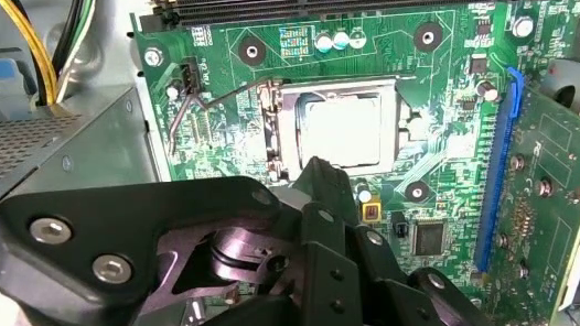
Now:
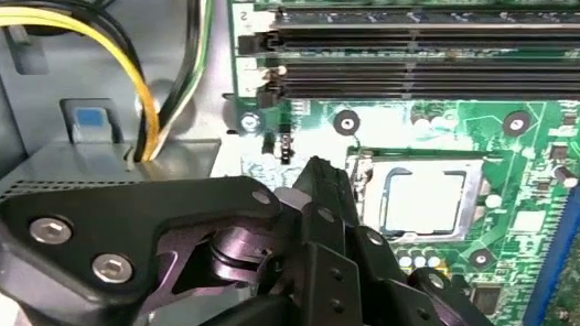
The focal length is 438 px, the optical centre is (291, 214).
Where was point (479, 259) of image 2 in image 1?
[415, 193]
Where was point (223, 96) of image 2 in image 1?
[126, 35]
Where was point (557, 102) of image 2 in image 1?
[467, 9]
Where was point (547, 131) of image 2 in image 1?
[462, 43]
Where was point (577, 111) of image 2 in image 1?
[490, 18]
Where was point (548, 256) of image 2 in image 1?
[487, 183]
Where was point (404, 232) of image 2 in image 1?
hidden
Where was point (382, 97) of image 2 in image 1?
[279, 17]
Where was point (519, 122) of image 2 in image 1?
[431, 35]
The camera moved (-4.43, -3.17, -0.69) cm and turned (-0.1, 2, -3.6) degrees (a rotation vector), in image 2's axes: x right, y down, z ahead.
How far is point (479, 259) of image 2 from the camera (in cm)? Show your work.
Same point in image 1: (415, 193)
Lens distortion: small
Without the rotation = (415, 193) rotated by (0.1, -2, 3.6) degrees = (400, 200)
Parallax in x = 400 - 479 = -79 px
Pixels from centre = 400 - 291 = 109 px
Depth = (focal length · move right - pixels from centre · move ahead) / parallax = (438 · (-4.43) - 109 · (-0.69)) / (-79) = (-1940.34 - (-75.21)) / (-79) = -1865.13 / (-79) = 23.6 cm
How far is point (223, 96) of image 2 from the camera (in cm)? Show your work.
Same point in image 1: (126, 35)
Lens distortion: small
Without the rotation = (126, 35) rotated by (0.1, -2, 3.6) degrees = (120, 21)
Parallax in x = 120 - 223 = -103 px
Pixels from centre = 120 - 291 = -171 px
Depth = (focal length · move right - pixels from centre · move ahead) / parallax = (438 · (-4.43) - (-171) · (-0.69)) / (-103) = (-1940.34 - 117.99) / (-103) = -2058.33 / (-103) = 20.0 cm
